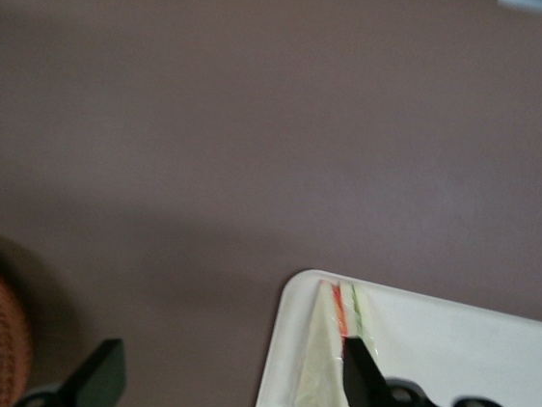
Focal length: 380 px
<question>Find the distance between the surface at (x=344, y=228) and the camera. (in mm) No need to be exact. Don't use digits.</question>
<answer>three hundred ninety-four millimetres</answer>
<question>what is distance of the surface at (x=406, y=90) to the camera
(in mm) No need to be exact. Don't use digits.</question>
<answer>three hundred ninety-three millimetres</answer>
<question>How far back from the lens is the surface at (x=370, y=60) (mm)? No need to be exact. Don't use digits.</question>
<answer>three hundred ninety-five millimetres</answer>
